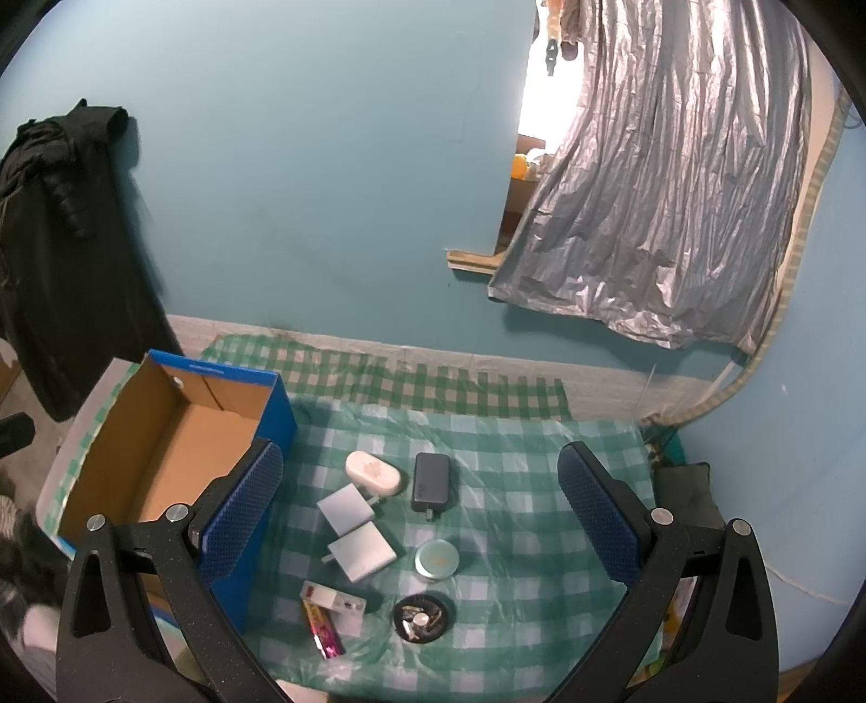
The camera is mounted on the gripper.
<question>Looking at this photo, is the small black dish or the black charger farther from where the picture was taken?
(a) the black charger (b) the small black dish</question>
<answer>(a) the black charger</answer>
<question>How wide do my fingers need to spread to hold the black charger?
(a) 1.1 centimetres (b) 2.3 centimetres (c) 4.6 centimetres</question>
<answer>(c) 4.6 centimetres</answer>
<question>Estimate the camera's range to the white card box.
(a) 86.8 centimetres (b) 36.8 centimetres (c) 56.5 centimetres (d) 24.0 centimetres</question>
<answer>(d) 24.0 centimetres</answer>
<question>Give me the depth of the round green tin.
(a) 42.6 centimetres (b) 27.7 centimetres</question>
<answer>(b) 27.7 centimetres</answer>
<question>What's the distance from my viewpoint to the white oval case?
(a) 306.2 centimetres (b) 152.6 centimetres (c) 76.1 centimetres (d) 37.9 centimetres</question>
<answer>(d) 37.9 centimetres</answer>
